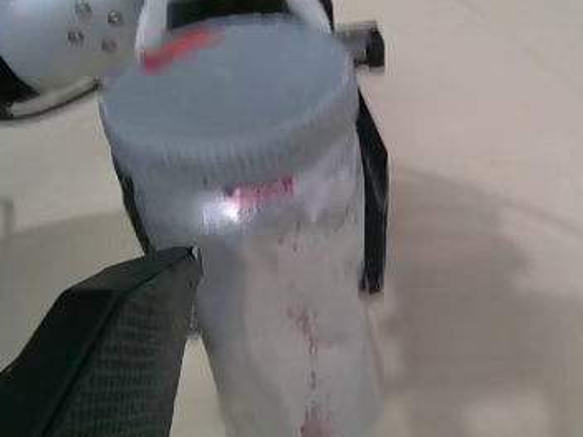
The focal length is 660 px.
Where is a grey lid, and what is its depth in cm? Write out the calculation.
Pixel: (242, 108)
Edges: (101, 112), (357, 92)
Size in the image = sqrt((357 - 101)^2 + (112 - 92)^2) = 257 px
Real size: about 4.7 cm
Distance = focal length * real size / size in the image = 660 * 4.7 / 257 = 12.1 cm
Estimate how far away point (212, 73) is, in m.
0.129
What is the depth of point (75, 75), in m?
0.278
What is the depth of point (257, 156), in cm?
11.2
